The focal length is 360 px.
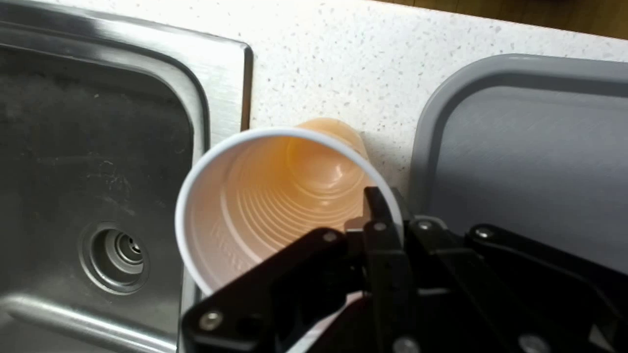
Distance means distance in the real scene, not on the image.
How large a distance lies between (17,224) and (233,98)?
0.476m

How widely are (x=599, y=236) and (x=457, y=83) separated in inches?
6.10

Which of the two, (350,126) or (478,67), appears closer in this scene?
(478,67)

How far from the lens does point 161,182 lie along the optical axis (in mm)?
463

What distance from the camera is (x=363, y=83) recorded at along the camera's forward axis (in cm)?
26.4

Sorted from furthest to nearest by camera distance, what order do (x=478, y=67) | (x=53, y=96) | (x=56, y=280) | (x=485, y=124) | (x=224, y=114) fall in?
(x=56, y=280)
(x=53, y=96)
(x=224, y=114)
(x=485, y=124)
(x=478, y=67)

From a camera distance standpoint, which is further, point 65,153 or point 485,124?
point 65,153

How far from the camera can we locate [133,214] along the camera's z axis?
1.608 feet

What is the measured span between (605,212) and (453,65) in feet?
0.492

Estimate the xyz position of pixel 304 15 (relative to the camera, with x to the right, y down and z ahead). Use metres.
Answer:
(-0.009, -0.113, 0.259)

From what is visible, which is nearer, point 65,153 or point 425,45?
point 425,45

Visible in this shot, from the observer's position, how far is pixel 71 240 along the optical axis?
525mm

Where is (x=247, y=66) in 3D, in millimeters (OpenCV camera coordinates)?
(-54, -81, 275)

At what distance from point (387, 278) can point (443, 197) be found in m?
0.196

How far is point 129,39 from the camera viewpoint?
288mm

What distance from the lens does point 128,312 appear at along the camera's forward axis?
21.20 inches

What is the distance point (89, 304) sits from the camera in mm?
548

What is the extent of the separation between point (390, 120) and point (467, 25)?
8.1cm

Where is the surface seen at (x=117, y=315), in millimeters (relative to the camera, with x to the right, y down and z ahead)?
(-303, 216, 543)

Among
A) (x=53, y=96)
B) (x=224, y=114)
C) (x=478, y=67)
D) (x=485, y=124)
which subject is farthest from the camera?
(x=53, y=96)

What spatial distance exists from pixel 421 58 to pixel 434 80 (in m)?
0.018

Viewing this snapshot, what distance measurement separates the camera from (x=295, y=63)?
0.269 metres

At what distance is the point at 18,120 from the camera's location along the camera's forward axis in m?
0.476
